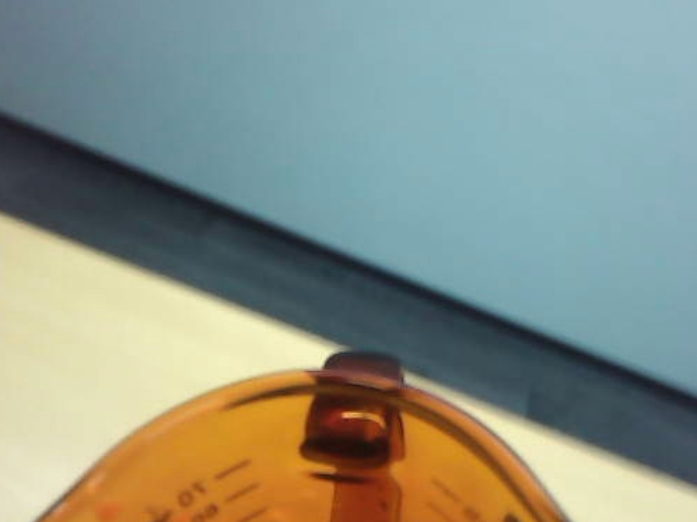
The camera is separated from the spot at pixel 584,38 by 138 cm.
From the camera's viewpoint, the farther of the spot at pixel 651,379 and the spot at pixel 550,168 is the spot at pixel 651,379.
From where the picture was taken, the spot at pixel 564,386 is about 181 cm away.
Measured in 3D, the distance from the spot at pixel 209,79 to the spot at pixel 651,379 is 153 cm.
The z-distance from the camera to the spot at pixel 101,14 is 171 cm.
